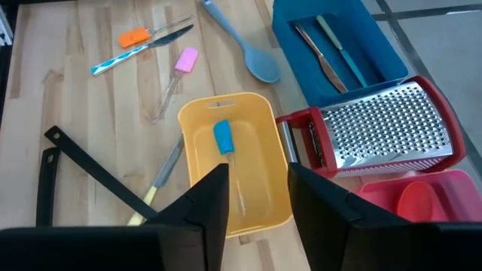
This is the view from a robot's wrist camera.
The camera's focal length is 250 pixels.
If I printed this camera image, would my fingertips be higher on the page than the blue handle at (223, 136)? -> no
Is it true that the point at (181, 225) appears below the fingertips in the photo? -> yes
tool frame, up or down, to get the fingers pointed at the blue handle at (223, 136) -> down
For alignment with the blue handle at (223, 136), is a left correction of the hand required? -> yes
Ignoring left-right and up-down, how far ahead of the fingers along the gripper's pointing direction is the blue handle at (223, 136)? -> 29.7cm
